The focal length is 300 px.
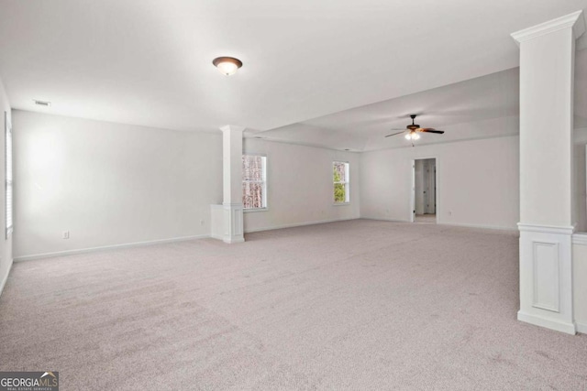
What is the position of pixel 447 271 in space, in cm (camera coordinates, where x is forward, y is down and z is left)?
(387, 99, -200)

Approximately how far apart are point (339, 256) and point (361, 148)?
595 cm

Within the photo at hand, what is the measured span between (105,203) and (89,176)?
560mm

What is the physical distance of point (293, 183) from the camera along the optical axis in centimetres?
859

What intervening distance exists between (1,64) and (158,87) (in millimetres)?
1462

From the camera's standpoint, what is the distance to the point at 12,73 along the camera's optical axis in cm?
327

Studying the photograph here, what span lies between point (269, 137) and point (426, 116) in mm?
3684

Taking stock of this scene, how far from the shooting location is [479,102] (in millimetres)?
5262

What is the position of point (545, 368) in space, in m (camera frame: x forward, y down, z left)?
(1.81, 1.06, -1.53)

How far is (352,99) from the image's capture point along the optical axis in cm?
436

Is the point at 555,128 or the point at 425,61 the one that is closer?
the point at 555,128

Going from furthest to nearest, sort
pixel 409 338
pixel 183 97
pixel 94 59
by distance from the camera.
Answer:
pixel 183 97 → pixel 94 59 → pixel 409 338

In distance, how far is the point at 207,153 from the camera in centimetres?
686

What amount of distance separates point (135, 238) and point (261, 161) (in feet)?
11.7

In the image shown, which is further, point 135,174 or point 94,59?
point 135,174

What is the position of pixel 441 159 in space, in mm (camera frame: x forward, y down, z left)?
(8547, -1029, -4263)

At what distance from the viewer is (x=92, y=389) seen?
1679 mm

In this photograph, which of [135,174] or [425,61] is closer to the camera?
[425,61]

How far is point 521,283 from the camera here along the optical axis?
2486 millimetres

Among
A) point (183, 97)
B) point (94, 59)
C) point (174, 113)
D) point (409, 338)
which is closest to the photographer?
point (409, 338)

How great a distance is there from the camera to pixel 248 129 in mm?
6508

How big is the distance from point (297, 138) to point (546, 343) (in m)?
6.60

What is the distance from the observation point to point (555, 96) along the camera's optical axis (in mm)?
2326
